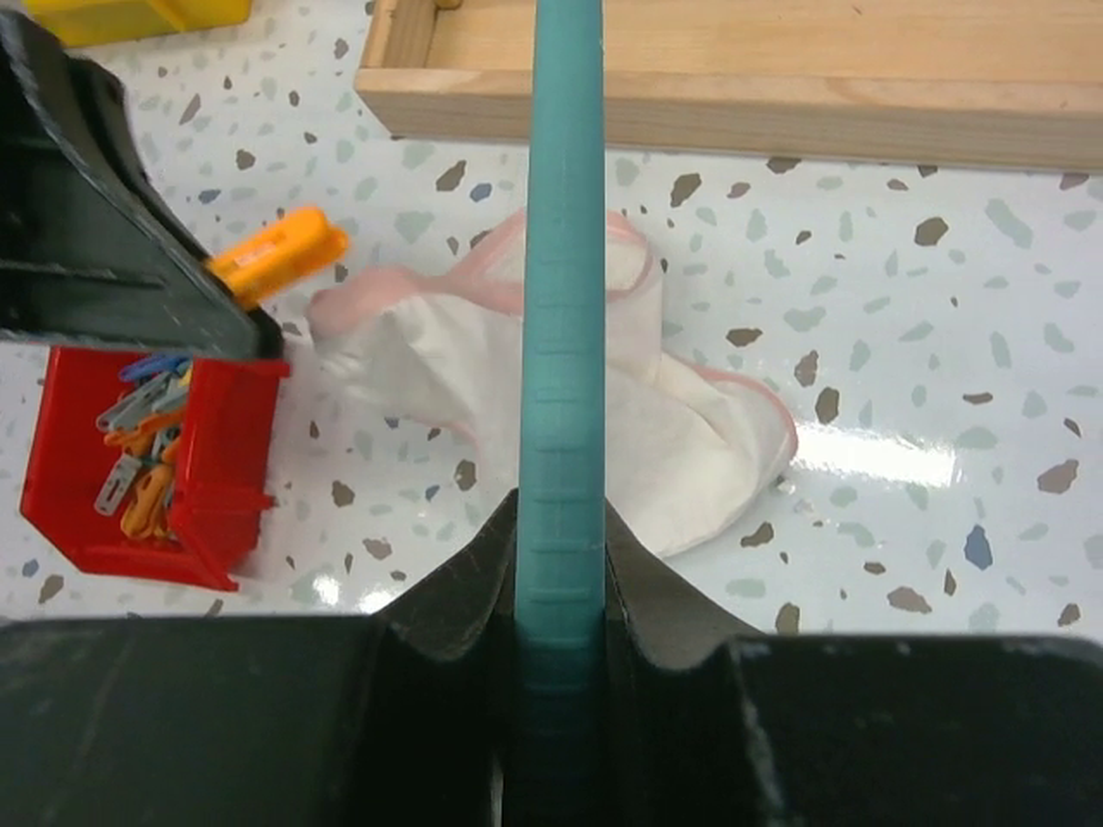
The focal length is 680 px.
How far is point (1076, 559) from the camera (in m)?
0.333
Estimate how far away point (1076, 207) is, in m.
0.357
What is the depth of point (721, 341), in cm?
39.3
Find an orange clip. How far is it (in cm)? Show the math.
Pixel: (300, 242)
Opposite edges: (228, 285), (331, 226)
Apparent size = sqrt((331 - 228)^2 + (285 - 226)^2) = 119 px
Real size: about 4.0 cm
Depth = focal length * real size / apparent size = 680 * 4.0 / 119 = 22.9 cm
